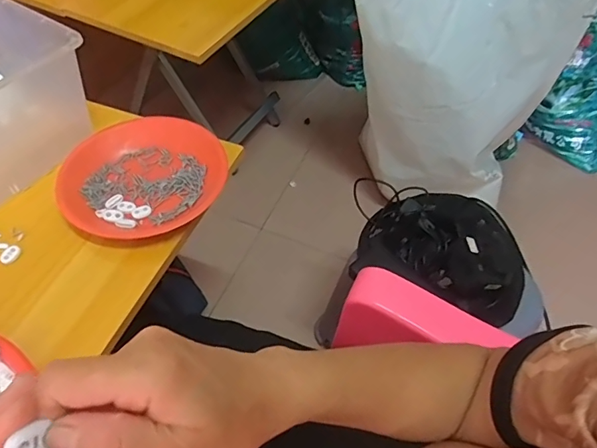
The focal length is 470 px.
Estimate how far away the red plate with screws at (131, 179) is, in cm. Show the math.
Endpoints: (55, 180), (227, 180)
Physical size ≈ 21.0 cm
Apparent size = 227 - 55 = 172 px
Distance = focal length × physical size / apparent size = 470 × 21.0 / 172 = 57.4 cm
